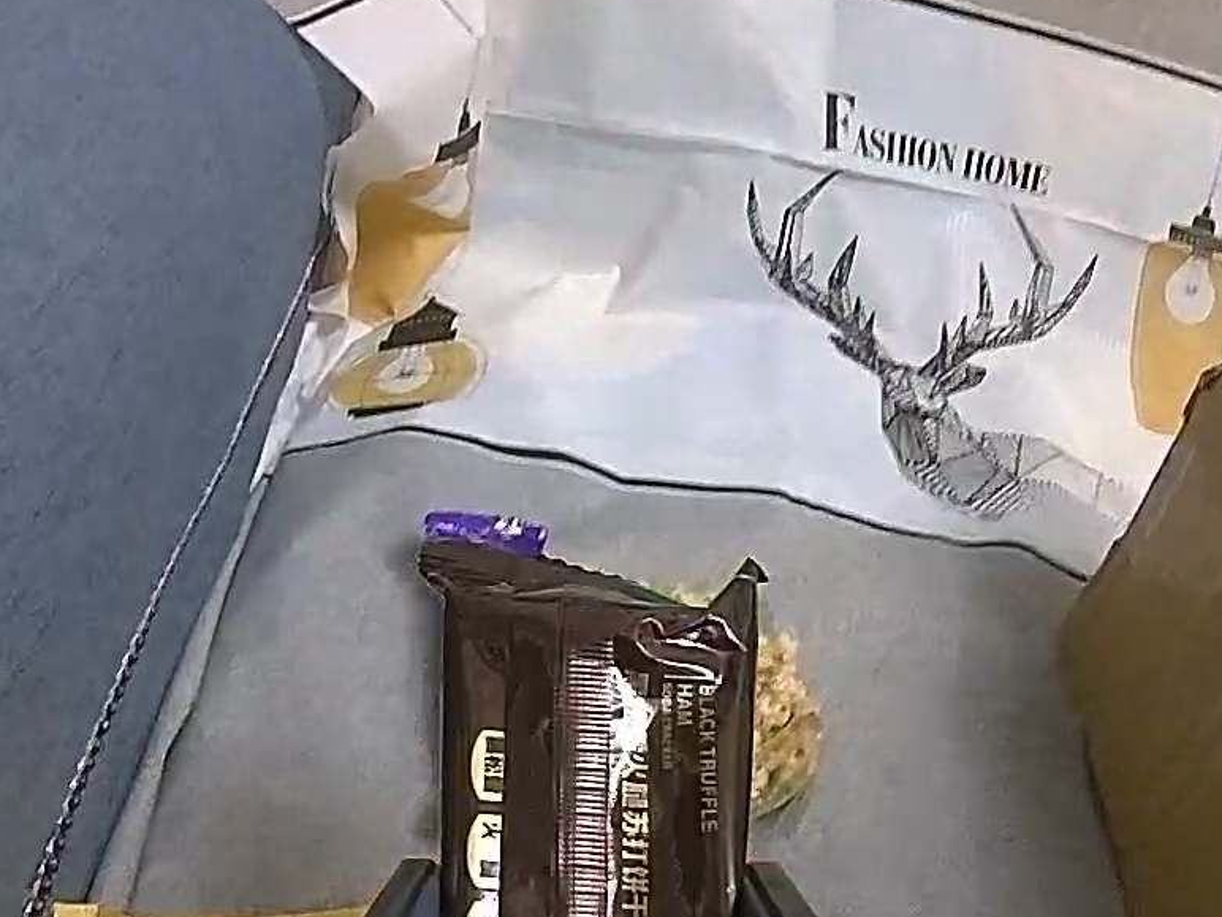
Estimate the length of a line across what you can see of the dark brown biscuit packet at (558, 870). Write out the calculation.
True span: about 3.9 cm
Edge pixels: (439, 870), (749, 870)
Apparent span = 749 - 439 = 310 px
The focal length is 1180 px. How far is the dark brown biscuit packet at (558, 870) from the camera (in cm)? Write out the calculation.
Distance = focal length * true span / apparent span = 1180 * 3.9 / 310 = 14.8 cm
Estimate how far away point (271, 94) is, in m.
0.367
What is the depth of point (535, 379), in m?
0.465
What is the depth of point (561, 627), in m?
0.158
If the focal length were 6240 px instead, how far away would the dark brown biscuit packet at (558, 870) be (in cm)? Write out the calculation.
Distance = focal length * true span / apparent span = 6240 * 3.9 / 310 = 78.5 cm
